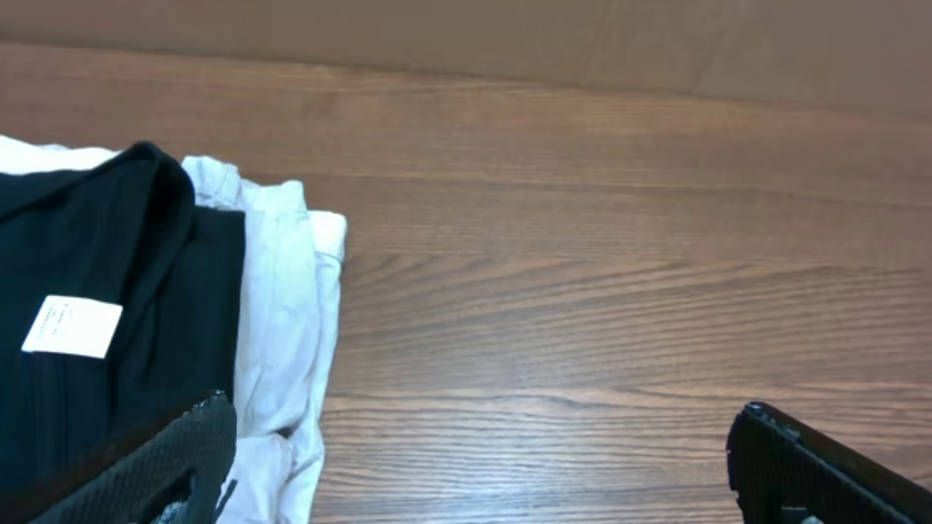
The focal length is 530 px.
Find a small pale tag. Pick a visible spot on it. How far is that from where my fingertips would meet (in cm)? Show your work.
Where the fingertips would meet: pixel (480, 421), depth ≈ 9.5 cm
Small pale tag: pixel (74, 323), depth ≈ 24.3 cm
Forward = object depth - fingertip depth = 24.3 - 9.5 = 14.8 cm
Right of the fingertips ≈ -19.2 cm
Down from the fingertips ≈ 0.8 cm
Total distance = sqrt(forward^2 + right^2 + down^2) = sqrt(14.8^2 + (-19.2)^2 + 0.8^2) = 24.3 cm
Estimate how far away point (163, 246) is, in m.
0.283
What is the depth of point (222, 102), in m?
0.531
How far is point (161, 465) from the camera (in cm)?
7.5
